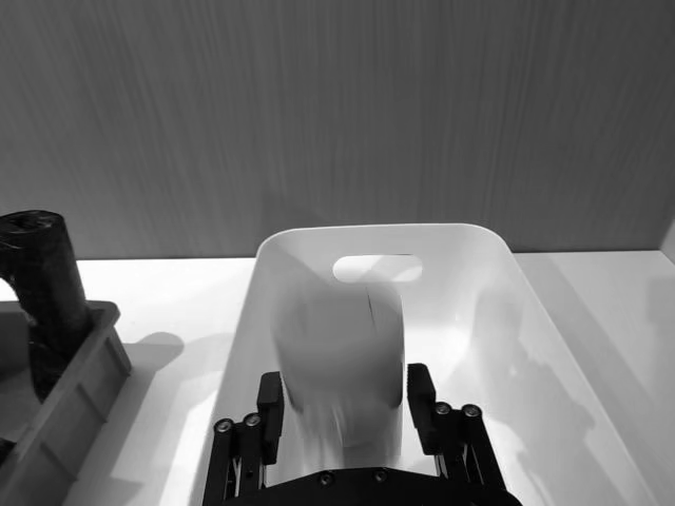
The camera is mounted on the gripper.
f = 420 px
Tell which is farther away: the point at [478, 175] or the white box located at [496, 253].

The point at [478, 175].

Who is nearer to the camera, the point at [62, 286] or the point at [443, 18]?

The point at [62, 286].

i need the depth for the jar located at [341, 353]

12.3 cm.

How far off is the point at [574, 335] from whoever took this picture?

39.3 cm.

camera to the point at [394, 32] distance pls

36.6 cm.

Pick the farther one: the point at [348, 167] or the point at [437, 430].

The point at [348, 167].

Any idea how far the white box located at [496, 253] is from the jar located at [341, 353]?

24.0 cm.

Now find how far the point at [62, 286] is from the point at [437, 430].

28.5 cm.

